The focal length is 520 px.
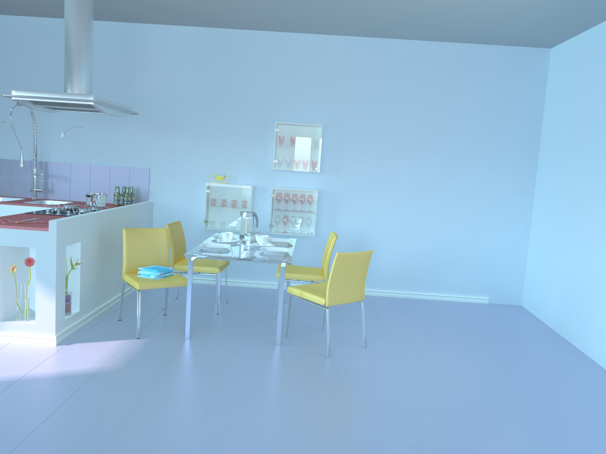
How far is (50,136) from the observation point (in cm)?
517

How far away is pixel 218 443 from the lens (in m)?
2.31

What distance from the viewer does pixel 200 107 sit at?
5.11 metres

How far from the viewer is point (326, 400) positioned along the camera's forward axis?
2809 millimetres

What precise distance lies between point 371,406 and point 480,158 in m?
3.14

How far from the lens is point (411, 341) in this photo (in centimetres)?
390

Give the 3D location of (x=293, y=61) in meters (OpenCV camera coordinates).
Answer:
(-0.09, -1.59, 5.04)

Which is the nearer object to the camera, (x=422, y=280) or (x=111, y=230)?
(x=111, y=230)

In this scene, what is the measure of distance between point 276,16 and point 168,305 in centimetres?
263

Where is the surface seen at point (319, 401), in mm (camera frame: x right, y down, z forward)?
(86, 929, 2787)

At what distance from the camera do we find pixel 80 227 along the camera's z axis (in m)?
3.61

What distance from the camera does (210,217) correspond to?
507cm

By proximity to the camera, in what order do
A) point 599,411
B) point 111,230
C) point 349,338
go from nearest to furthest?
point 599,411
point 349,338
point 111,230

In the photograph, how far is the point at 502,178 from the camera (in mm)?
5114

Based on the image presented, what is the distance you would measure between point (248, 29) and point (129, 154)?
1.67m

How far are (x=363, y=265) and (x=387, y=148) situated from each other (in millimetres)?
1889

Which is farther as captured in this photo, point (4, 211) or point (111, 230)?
point (4, 211)

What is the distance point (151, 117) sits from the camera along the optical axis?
16.8 feet

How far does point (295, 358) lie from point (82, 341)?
1.40 metres

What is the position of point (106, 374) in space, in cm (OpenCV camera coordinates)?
(-111, 83, 296)

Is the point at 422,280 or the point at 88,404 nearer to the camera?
the point at 88,404

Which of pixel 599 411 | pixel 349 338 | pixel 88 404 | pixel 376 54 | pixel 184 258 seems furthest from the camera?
pixel 376 54

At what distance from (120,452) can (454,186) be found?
394 centimetres
